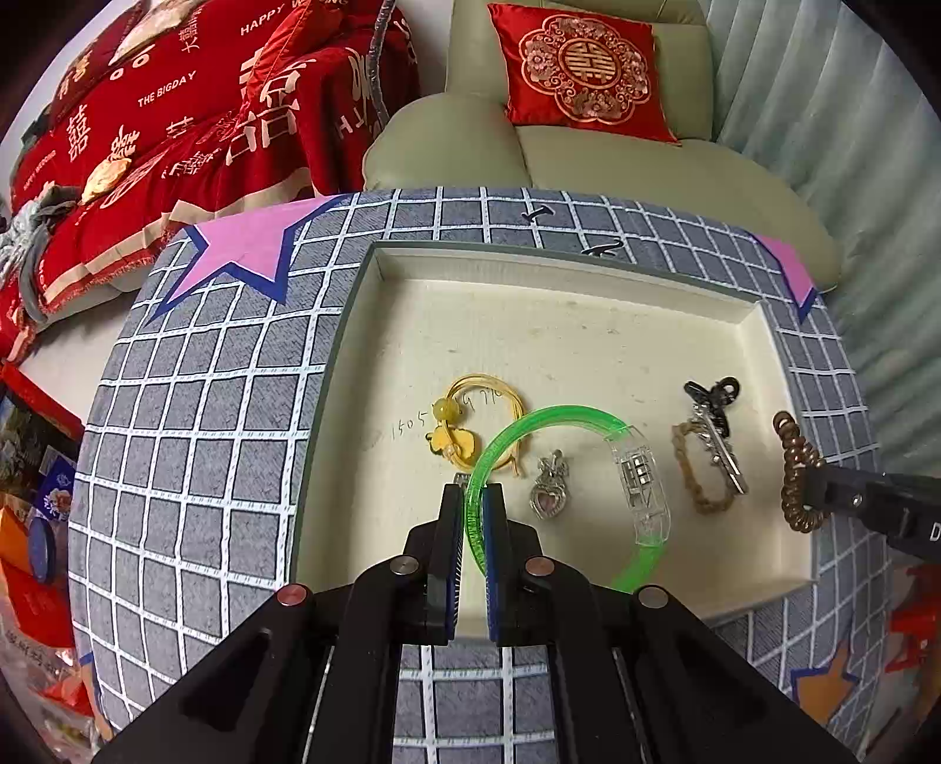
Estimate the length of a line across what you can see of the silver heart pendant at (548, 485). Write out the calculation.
Physical size: about 3.1 cm
Endpoints: (548, 457), (550, 517)
Size in pixels = sqrt((550 - 548)^2 + (517 - 457)^2) = 60 px
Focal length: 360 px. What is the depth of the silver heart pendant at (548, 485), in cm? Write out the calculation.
Distance = focal length * physical size / size in pixels = 360 * 3.1 / 60 = 18.6 cm
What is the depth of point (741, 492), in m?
0.17
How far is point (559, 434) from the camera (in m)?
0.19
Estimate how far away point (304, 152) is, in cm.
52.0
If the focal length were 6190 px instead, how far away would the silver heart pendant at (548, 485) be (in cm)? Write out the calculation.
Distance = focal length * physical size / size in pixels = 6190 * 3.1 / 60 = 319.8 cm
